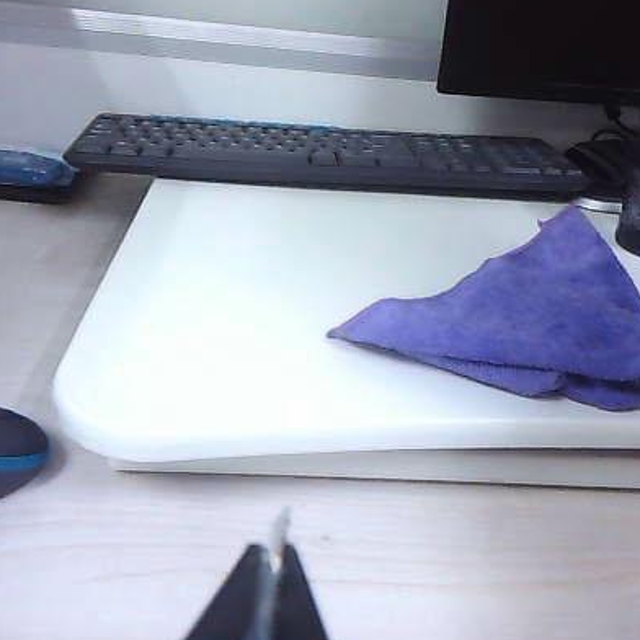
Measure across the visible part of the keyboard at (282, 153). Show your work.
Actual span ≈ 43.2 cm
Opposite edges: (76, 141), (580, 172)
Span in pixels = √((580 - 76)² + (172 - 141)²) = 505 px
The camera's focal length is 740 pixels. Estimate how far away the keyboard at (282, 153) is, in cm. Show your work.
Depth = focal length × actual span / span in pixels = 740 × 43.2 / 505 = 63.3 cm
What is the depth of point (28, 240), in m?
0.610
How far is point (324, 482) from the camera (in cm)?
38.5
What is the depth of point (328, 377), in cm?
37.7
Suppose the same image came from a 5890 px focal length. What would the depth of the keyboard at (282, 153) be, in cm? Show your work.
Depth = focal length × actual span / span in pixels = 5890 × 43.2 / 505 = 503.9 cm
